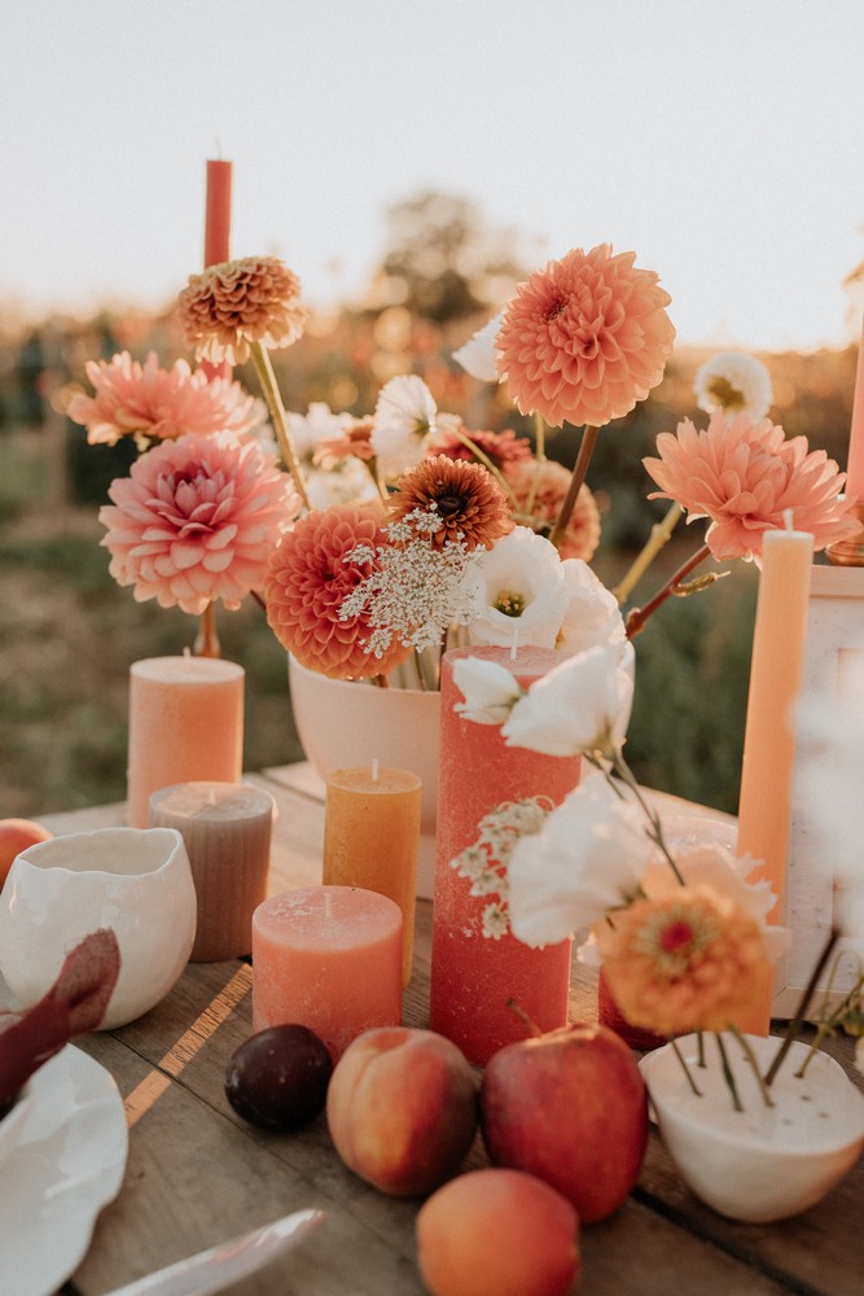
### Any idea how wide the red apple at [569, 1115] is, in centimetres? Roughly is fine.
7

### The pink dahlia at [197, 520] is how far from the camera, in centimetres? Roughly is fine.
94

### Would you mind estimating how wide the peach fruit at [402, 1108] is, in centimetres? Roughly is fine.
7

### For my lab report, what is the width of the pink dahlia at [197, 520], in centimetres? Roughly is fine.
11

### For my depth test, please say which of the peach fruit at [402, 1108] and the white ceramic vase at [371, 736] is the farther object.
white ceramic vase

